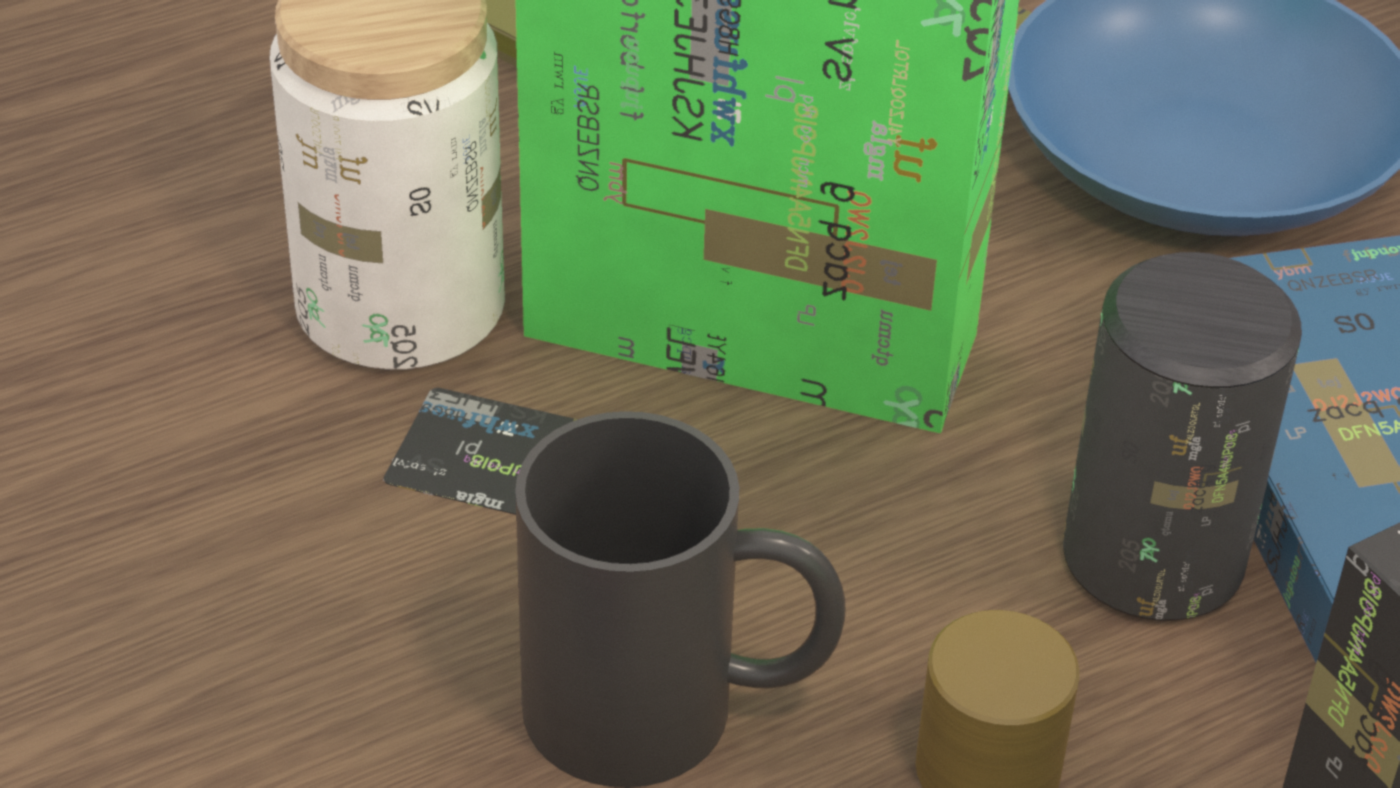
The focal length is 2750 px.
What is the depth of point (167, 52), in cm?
120.1
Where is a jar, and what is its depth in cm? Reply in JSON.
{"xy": [390, 175], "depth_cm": 98.5}
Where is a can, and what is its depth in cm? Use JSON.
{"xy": [1179, 434], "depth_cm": 90.6}
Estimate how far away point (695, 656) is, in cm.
88.1
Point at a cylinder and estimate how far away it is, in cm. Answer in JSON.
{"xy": [996, 704], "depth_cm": 87.4}
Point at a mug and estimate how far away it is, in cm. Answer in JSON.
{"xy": [642, 628], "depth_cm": 86.0}
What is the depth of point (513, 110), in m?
1.177
